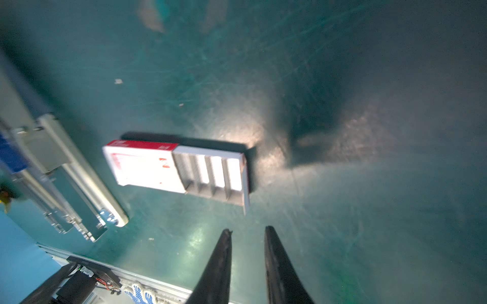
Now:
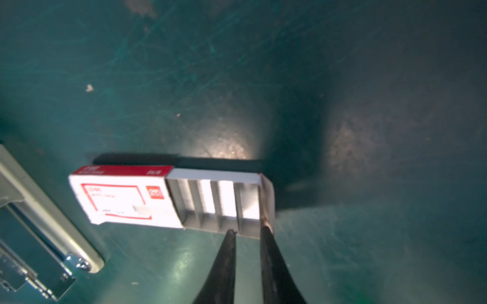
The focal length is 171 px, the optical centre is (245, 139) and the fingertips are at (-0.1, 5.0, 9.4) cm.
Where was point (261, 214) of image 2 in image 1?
[242, 186]
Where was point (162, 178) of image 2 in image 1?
[170, 152]
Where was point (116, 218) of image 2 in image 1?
[136, 182]
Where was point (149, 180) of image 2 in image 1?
[160, 153]
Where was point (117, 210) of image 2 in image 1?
[137, 175]
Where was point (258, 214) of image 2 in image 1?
[240, 186]
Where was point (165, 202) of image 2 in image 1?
[172, 171]
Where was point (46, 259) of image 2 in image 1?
[86, 210]
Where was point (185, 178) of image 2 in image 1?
[186, 153]
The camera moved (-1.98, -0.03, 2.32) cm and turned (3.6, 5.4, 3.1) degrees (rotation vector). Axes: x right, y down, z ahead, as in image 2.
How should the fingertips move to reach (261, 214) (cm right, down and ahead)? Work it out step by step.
In image 1: (242, 186)
Lens distortion: small
With the camera's turn undone = (242, 186) rotated by (-3.6, -5.4, -3.1) degrees = (229, 199)
Shift in x = 229 - 261 = -32 px
Pixels from centre = 229 - 245 = -16 px
Depth = (focal length * move right - pixels from centre * move ahead) / shift = (171 * (-1.98) - (-16) * 2.32) / (-32) = (-338.58 - (-37.12)) / (-32) = -301.46 / (-32) = 9.4 cm
Right of the camera ~ 0.9 cm
Down from the camera ~ 3.9 cm
From the fingertips = (right, down, depth) - fingertips = (0.9, 3.9, 9.4) - (-0.1, 5.0, 9.4) = (1.0, -1.1, 0.0) cm
Between the fingers? maybe
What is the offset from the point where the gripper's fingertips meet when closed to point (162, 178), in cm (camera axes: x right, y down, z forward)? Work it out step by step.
In image 1: (170, 152)
Lens distortion: small
With the camera's turn undone = (170, 152) rotated by (-3.6, -5.4, -3.1) degrees = (150, 168)
Shift in x = 150 - 162 = -12 px
Pixels from centre = 150 - 245 = -95 px
Depth = (focal length * move right - pixels from centre * move ahead) / shift = (171 * (-1.98) - (-95) * 2.32) / (-12) = (-338.58 - (-220.4)) / (-12) = -118.18 / (-12) = 9.8 cm
Right of the camera ~ -4.7 cm
Down from the camera ~ 2.1 cm
From the fingertips = (right, down, depth) - fingertips = (-4.7, 2.1, 9.8) - (-0.1, 5.0, 9.4) = (-4.6, -2.9, 0.4) cm
Between the fingers? no
